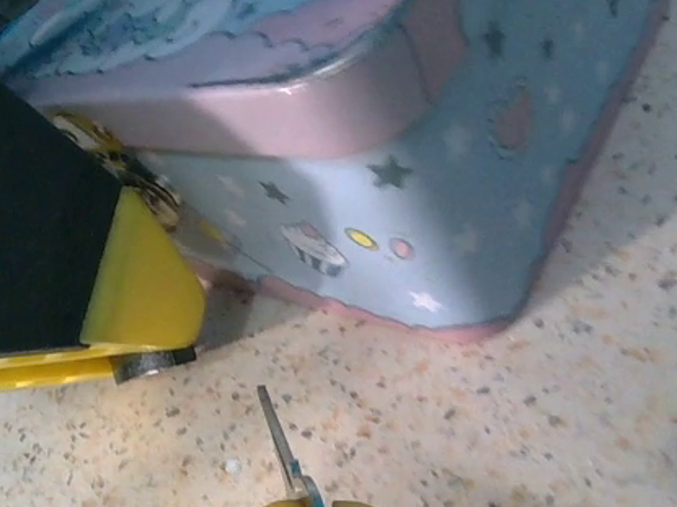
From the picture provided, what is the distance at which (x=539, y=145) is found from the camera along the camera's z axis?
13.3 centimetres

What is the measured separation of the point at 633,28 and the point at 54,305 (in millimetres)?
148

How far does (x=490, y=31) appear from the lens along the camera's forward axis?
0.363 feet

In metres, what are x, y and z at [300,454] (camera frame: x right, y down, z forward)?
(-0.009, 0.046, 0.142)

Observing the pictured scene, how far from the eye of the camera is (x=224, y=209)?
0.148 meters

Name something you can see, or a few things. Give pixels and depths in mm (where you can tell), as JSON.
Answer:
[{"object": "box", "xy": [442, 136], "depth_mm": 107}, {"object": "small dark metal stub", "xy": [149, 365], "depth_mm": 158}, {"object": "thin silvery key", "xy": [283, 437]}]

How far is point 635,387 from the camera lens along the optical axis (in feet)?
0.385

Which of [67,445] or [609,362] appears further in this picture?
[67,445]

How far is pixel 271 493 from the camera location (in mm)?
138

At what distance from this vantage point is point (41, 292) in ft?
0.389

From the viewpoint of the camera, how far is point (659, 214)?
140 millimetres

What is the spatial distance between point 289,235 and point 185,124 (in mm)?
34

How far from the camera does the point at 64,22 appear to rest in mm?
179

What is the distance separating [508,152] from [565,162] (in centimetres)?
2.8

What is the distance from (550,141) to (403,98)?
5.1 centimetres

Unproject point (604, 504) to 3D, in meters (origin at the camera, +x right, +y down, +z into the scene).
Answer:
(0.045, 0.043, 0.106)

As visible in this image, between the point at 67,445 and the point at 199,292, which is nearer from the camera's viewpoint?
the point at 199,292

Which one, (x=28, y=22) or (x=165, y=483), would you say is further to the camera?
(x=28, y=22)
